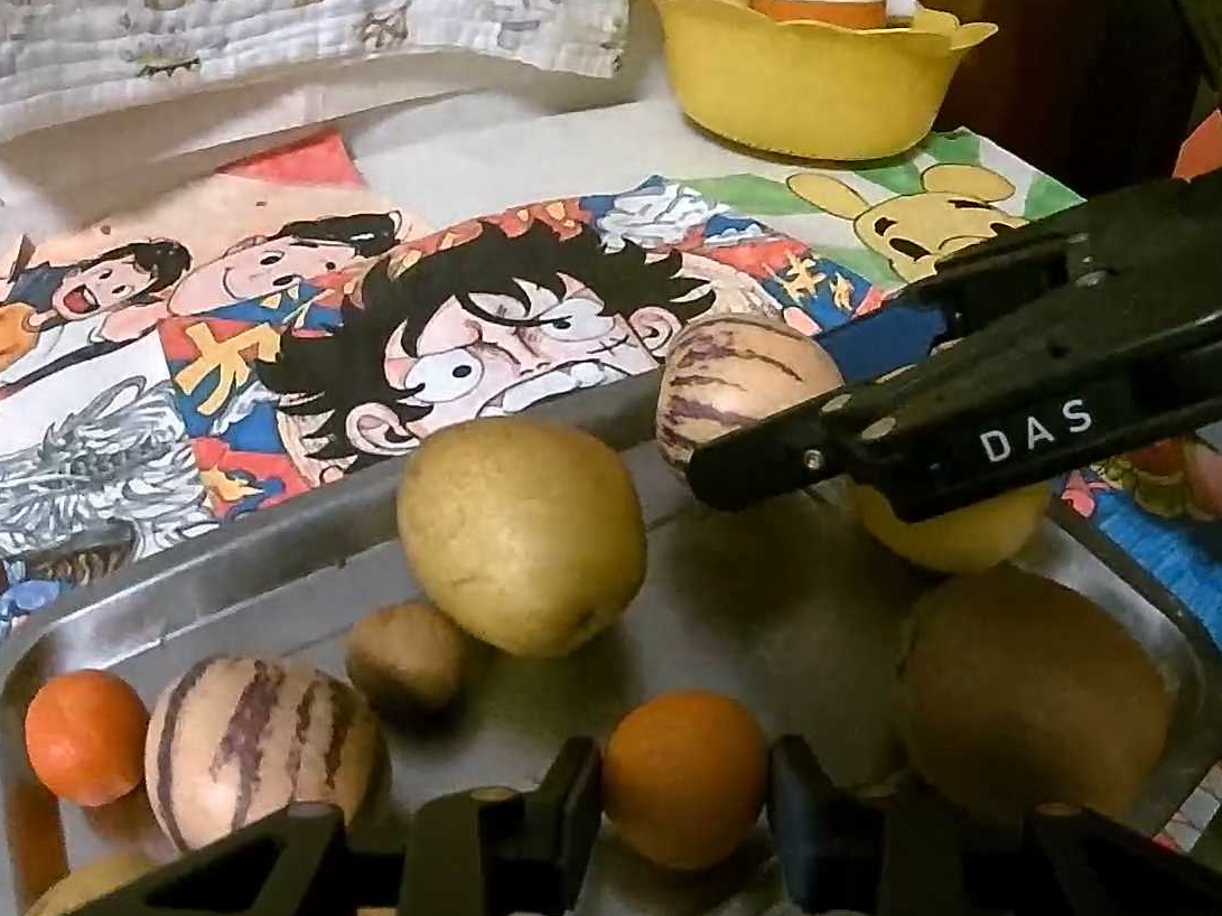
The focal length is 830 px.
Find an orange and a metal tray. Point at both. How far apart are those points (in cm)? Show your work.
Orange: at (684, 768), depth ≈ 14.1 cm
Metal tray: at (777, 607), depth ≈ 22.4 cm
Offset in the image plane ≈ 3.4 cm
Depth offset = 22.4 - 14.1 = 8.3 cm
Distance = √(offset in the image plane² + depth offset²) = √(3.4² + 8.3²) = 9.0 cm
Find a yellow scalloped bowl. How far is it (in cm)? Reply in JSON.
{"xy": [809, 91], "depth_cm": 40.6}
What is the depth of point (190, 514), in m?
0.23
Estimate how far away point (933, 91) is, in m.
0.42
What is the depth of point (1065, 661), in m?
0.15
